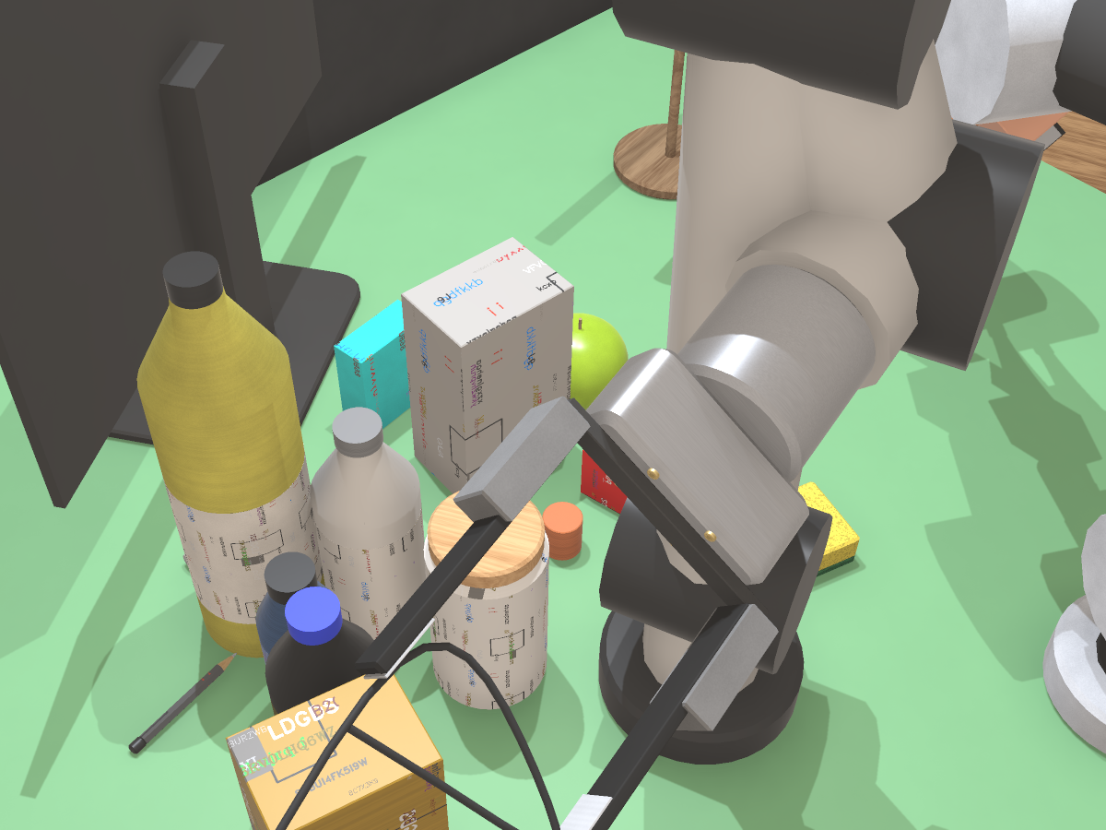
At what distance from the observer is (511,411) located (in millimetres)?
1015

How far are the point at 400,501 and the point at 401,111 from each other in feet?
2.094

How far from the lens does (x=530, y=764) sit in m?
0.499

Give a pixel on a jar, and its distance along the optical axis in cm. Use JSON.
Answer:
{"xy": [492, 609], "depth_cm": 84.8}

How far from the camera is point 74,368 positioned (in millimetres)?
893

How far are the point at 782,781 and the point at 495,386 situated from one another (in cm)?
32.7

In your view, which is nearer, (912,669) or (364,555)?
(364,555)

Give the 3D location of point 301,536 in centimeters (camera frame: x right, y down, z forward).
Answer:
(-16.1, 7.8, 90.3)

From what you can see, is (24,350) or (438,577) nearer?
(438,577)

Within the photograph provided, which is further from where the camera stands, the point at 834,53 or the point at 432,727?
the point at 432,727

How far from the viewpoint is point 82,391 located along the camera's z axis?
91.0 cm

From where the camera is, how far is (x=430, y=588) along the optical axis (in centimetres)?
48.9

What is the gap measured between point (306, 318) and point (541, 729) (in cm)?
43.3

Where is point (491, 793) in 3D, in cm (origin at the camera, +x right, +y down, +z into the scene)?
(-3.9, 24.1, 89.4)

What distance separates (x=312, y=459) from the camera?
42.74 inches

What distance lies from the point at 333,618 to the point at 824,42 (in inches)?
16.44

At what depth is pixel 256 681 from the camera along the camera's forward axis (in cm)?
94.8

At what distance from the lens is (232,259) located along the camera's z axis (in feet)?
3.459
